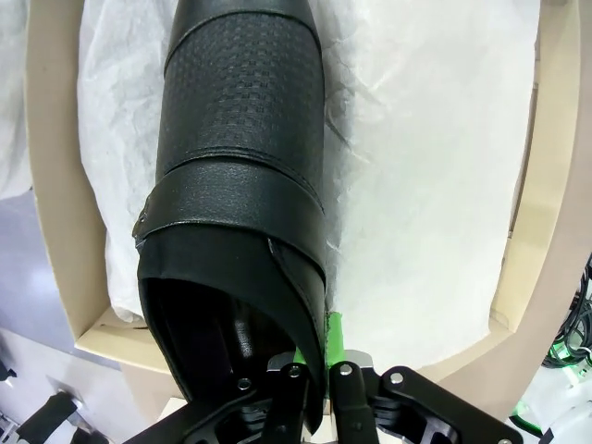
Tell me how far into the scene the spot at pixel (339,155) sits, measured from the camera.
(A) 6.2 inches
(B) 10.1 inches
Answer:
(A) 6.2 inches
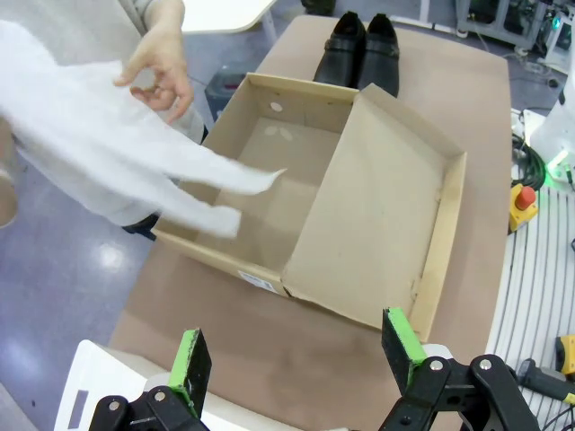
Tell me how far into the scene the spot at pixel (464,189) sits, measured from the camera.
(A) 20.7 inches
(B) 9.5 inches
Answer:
(A) 20.7 inches
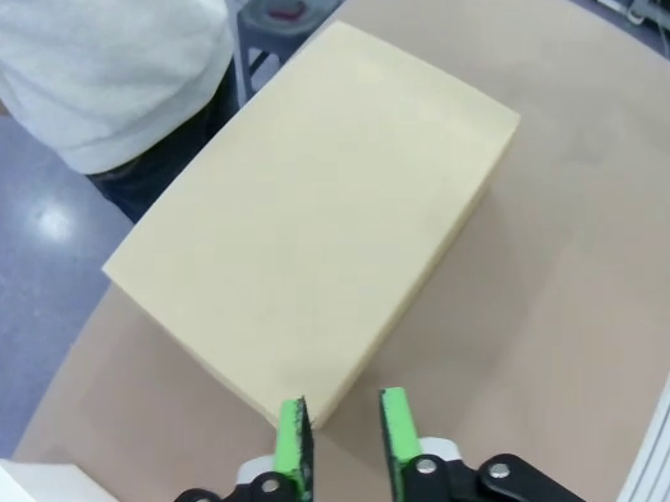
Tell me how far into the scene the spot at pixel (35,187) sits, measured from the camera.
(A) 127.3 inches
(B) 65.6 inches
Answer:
(B) 65.6 inches
